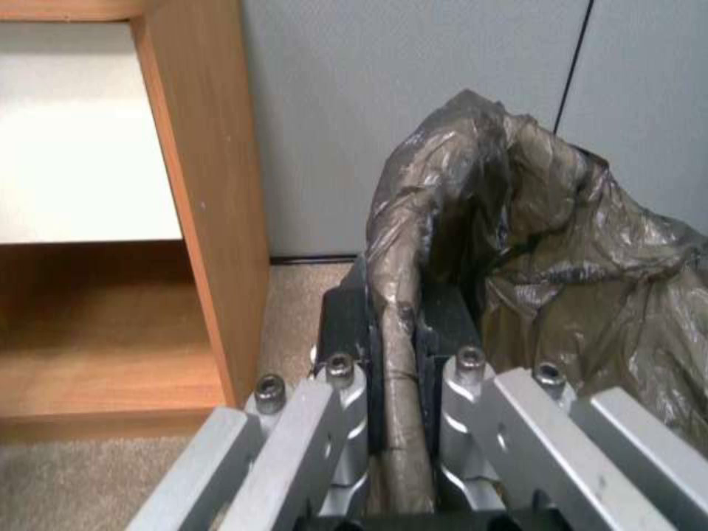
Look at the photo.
> How far does the camera sit from the spot at (208, 54), in cm?
37.5 cm
> ok so the spot at (672, 102) and the spot at (75, 204), which one is further away from the camera in this shot
The spot at (672, 102)
> Please tell me the depth of the spot at (46, 351) as seen from the camera. Report lengths in cm.
53.2 cm
> Which is nearer to us in this shot, the spot at (516, 279) or the spot at (325, 182)?
The spot at (516, 279)
> Please tell me the depth of the spot at (303, 352) as seen from the camera. Report lengths in cm.
63.3 cm
> Distance, the spot at (516, 279) to the spot at (303, 352), in cm?
48.0 cm
> Between the spot at (325, 182) and the spot at (208, 54), what's the distance, in cm?
32.6 cm
> Estimate the true distance between the spot at (46, 351) and the spot at (672, 102). Report lengths in cm.
104.8 cm
